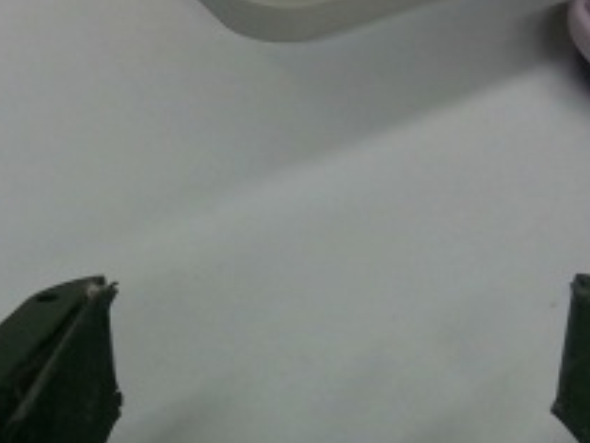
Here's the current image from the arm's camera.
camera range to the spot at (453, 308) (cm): 13.8
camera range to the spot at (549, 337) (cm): 13.5
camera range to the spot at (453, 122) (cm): 18.1
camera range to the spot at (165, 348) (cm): 12.6
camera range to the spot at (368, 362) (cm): 12.7
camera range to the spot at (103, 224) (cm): 14.6
